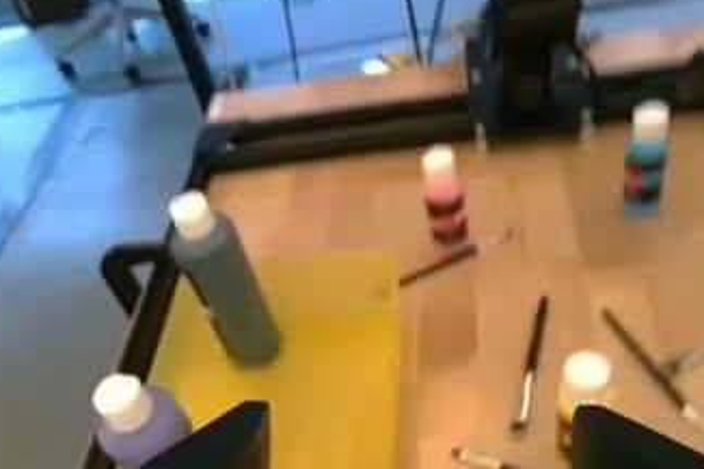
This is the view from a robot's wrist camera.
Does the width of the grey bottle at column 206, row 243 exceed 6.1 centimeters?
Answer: Nope.
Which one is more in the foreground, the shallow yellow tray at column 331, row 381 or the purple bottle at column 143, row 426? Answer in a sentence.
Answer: The purple bottle is closer to the camera.
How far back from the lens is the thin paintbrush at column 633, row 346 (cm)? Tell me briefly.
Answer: Looks like 53.5 centimeters.
